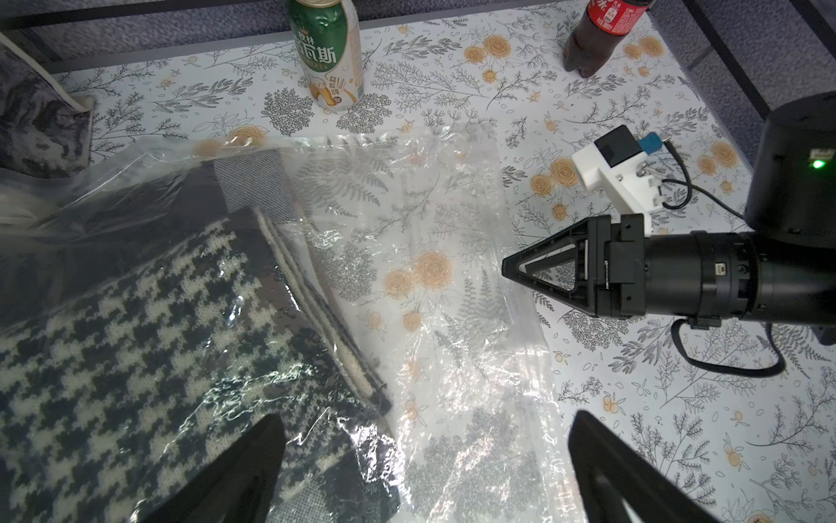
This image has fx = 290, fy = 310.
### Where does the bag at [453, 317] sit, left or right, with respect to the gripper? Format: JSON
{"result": "right"}

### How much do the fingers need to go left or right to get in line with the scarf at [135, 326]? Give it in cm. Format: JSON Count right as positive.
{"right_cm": -18.0}

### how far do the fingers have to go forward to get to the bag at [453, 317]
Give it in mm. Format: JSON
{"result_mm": 187}

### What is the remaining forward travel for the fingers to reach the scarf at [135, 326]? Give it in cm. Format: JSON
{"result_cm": 8.5}

